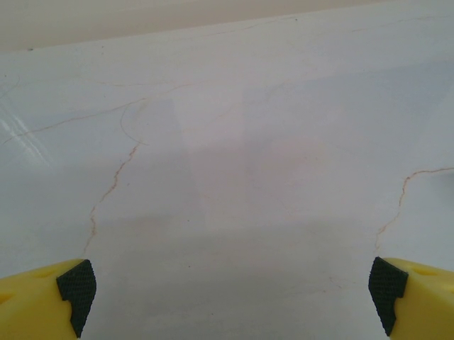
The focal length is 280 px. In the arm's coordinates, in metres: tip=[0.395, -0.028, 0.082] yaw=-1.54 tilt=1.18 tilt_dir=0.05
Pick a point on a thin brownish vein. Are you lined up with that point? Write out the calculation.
Thin brownish vein: at (413, 175)
Where the gripper would land if lowered vertically: (240, 324)
Offset right in the image: about 0.126 m
Offset up in the image: about 0.090 m
Image right, in the arm's axes = (cos(yaw), sin(yaw)) = (cos(-1.54), sin(-1.54)) = (0.031, -1.000)
Image up, in the arm's axes = (-sin(yaw), cos(yaw)) = (1.000, 0.031)
Move = offset right * image right + offset up * image up = 0.126 * (0.031, -1.000) + 0.090 * (1.000, 0.031) = (0.094, -0.123) m
Goal = tip + move = (0.395, -0.028) + (0.094, -0.123) = (0.489, -0.151) m
Length of the move = sqrt(0.094^2 + (-0.123)^2) = 0.155 m
Lined up (within 0.02 m)? 0.155 >= 0.02, so no
